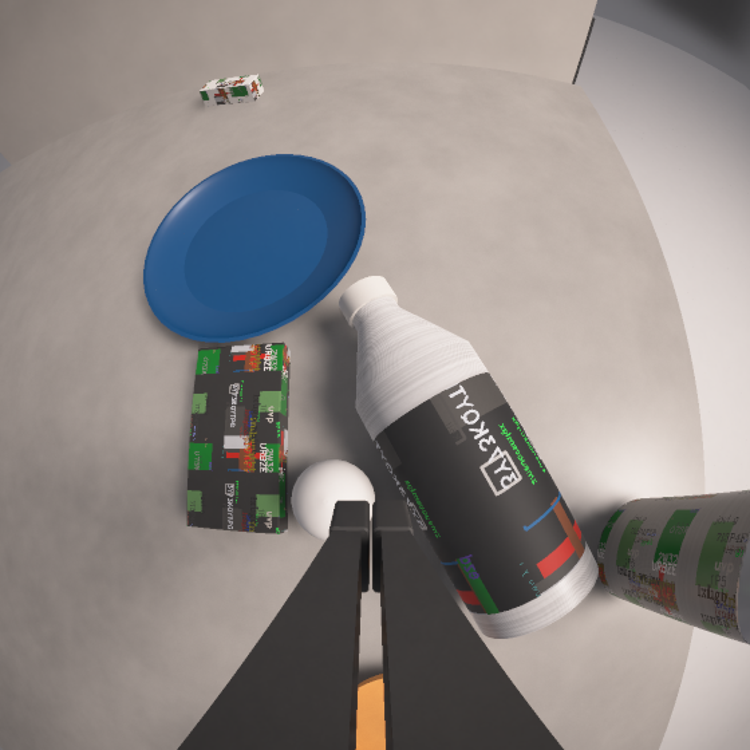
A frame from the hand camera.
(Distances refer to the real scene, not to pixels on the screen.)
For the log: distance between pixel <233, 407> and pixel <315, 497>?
78 millimeters
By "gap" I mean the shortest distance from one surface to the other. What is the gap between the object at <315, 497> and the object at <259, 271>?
83 millimeters
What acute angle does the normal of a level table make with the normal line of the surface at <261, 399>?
0 deg
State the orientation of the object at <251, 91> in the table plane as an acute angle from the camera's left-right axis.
15 deg
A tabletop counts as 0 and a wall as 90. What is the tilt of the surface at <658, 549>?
90 deg
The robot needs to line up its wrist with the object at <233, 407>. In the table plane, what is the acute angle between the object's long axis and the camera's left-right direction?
88 deg
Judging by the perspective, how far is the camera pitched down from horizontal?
72 deg
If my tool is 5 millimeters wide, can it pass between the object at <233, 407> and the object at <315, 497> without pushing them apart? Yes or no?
yes
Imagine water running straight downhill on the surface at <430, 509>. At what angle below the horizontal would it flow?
53 deg
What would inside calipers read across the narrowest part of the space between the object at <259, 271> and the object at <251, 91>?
147 millimeters
